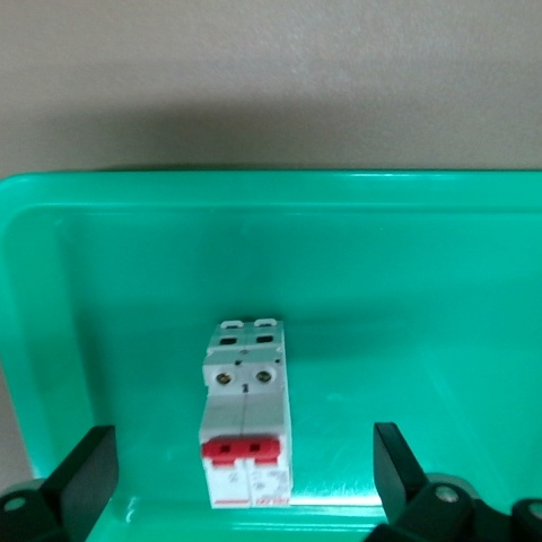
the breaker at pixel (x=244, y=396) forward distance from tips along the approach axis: 3 cm.
